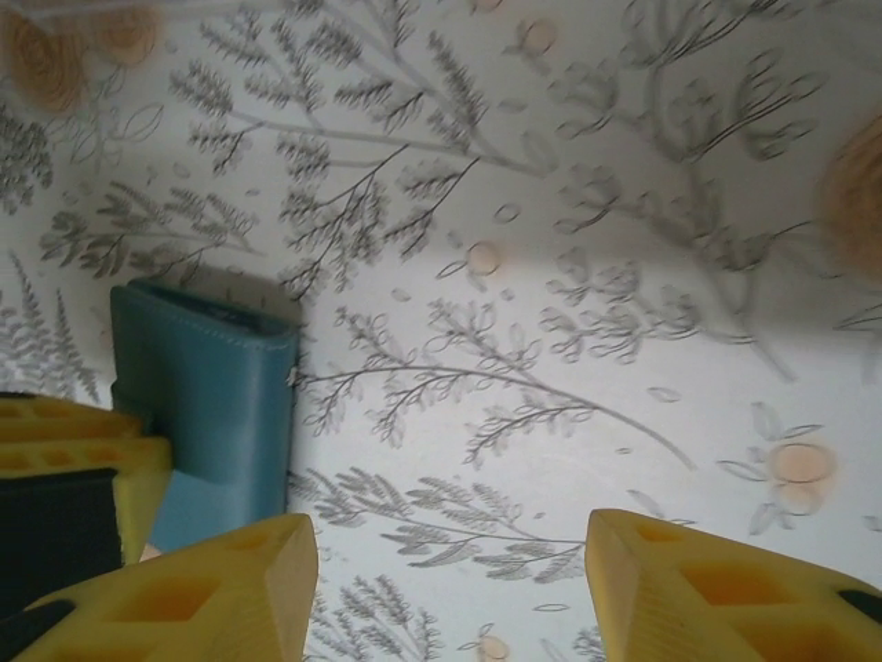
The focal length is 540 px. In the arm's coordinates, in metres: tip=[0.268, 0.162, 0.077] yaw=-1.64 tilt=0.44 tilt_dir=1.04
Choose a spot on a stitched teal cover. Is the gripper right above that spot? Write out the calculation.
Stitched teal cover: pixel (203, 364)
Where the gripper would land: (538, 402)
Gap right in the image ≈ -0.101 m
Gap up in the image ≈ 0.007 m
Image right, in the arm's axes = (cos(yaw), sin(yaw)) = (cos(-1.64), sin(-1.64)) = (-0.069, -0.998)
Image up, in the arm's axes = (-sin(yaw), cos(yaw)) = (0.998, -0.069)
Move = gap right × image right + gap up × image up = -0.101 × (-0.069, -0.998) + 0.007 × (0.998, -0.069) = (0.014, 0.100) m
New position = tip + move = (0.268, 0.162) + (0.014, 0.100) = (0.282, 0.262) m
Length of the move = √(0.014² + 0.100²) = 0.101 m
Lined up (within 0.02 m)? 0.101 ≥ 0.02, so no
